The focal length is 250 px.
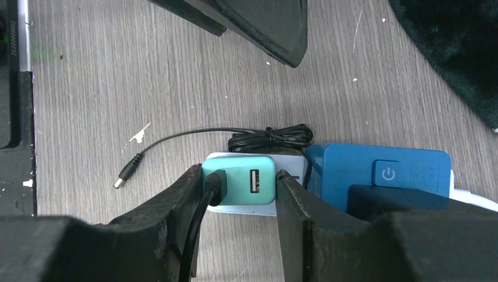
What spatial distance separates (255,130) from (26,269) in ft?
0.609

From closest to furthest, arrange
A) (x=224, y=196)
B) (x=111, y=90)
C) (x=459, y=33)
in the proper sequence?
(x=224, y=196), (x=459, y=33), (x=111, y=90)

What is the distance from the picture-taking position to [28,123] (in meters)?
0.229

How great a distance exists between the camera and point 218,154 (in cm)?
20.6

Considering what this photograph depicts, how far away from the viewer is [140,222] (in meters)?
0.070

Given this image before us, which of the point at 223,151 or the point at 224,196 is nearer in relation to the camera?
the point at 224,196

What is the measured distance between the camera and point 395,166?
116mm

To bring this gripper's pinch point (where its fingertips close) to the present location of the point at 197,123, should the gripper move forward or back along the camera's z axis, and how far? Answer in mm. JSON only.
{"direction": "forward", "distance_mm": 67}

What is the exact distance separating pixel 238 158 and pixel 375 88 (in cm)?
14.1

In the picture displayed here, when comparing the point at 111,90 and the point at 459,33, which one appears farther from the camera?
the point at 111,90

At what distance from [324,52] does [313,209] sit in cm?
16.6

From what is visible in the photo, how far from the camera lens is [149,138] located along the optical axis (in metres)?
0.220

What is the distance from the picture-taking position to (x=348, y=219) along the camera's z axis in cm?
7.6

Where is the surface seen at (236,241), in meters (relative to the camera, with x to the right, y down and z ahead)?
(-0.008, 0.080, 0.208)

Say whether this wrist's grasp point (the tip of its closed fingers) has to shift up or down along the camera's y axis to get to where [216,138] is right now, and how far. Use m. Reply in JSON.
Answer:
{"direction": "up", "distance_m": 0.023}

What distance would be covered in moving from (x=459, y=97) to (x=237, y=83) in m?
0.178

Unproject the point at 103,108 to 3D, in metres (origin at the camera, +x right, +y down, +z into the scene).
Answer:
(-0.127, -0.032, 0.225)

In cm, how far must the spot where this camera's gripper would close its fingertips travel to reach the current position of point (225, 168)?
1.9

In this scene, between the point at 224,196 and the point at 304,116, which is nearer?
the point at 224,196

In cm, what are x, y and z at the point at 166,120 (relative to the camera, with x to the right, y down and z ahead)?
(-6.9, -2.1, 21.9)

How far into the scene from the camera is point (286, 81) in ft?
0.697

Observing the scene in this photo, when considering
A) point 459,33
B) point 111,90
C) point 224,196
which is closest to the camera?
point 224,196

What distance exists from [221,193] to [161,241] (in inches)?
2.10

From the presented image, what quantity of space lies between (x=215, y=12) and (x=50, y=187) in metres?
0.233

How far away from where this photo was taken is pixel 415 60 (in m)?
0.205

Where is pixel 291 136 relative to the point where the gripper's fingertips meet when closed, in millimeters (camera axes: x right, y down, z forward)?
(38, -23, 47)

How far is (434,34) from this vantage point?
191 mm
